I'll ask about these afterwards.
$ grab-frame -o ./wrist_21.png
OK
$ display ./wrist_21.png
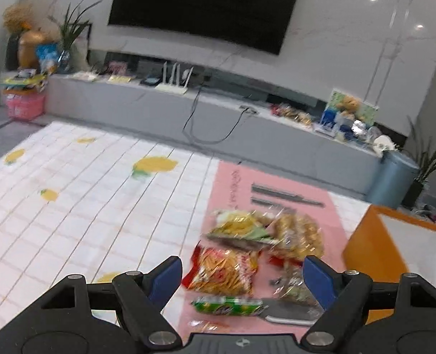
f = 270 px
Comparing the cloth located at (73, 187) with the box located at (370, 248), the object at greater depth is the cloth.
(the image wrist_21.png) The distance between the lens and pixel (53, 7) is 149 cm.
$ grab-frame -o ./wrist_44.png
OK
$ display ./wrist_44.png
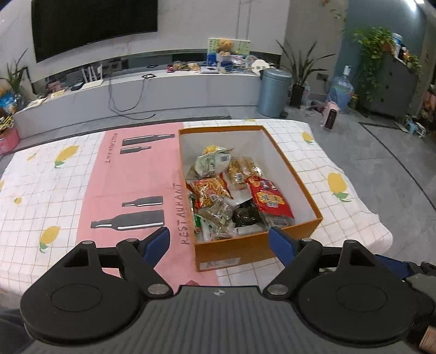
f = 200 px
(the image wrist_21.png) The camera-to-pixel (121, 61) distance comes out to 172 cm.
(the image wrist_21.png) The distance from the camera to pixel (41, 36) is 148 cm.
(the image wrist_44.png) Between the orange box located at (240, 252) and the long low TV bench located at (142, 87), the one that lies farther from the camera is the long low TV bench.
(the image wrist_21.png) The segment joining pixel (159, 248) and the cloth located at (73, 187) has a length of 21 cm.
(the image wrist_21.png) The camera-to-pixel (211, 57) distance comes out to 162 cm.
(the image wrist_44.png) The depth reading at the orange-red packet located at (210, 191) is 41 cm.
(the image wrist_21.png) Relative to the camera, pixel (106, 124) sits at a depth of 164 cm.
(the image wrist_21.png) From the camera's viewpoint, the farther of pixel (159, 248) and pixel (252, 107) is pixel (252, 107).
